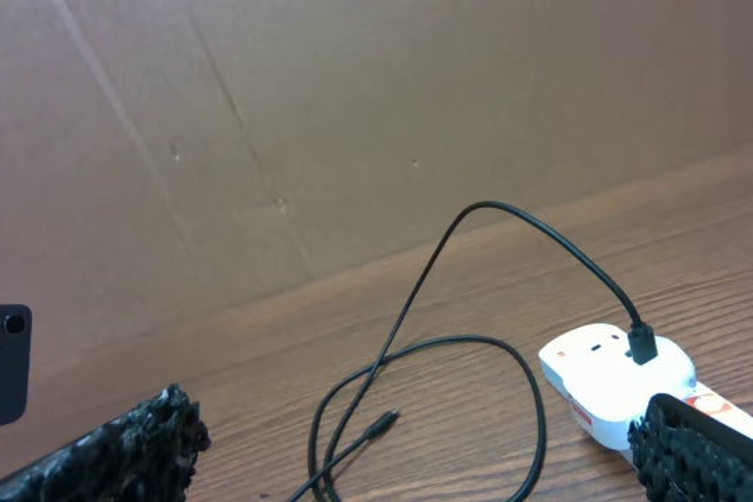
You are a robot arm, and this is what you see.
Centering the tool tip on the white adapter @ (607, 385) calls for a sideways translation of 10.5 centimeters to the right.
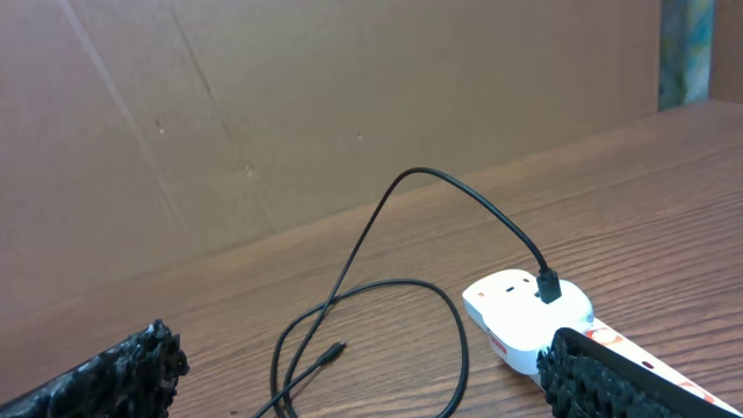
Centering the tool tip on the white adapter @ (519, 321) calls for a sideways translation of 10.5 centimeters to the right.
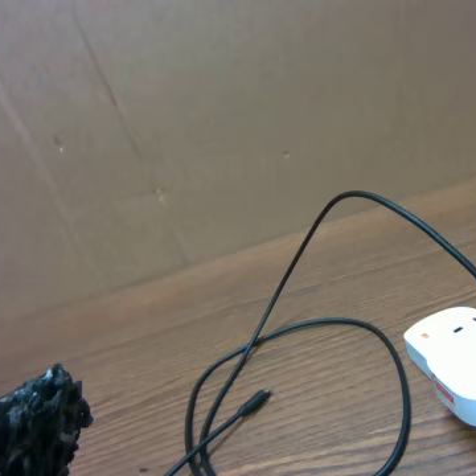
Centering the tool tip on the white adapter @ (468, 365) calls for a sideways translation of 10.5 centimeters to the right.
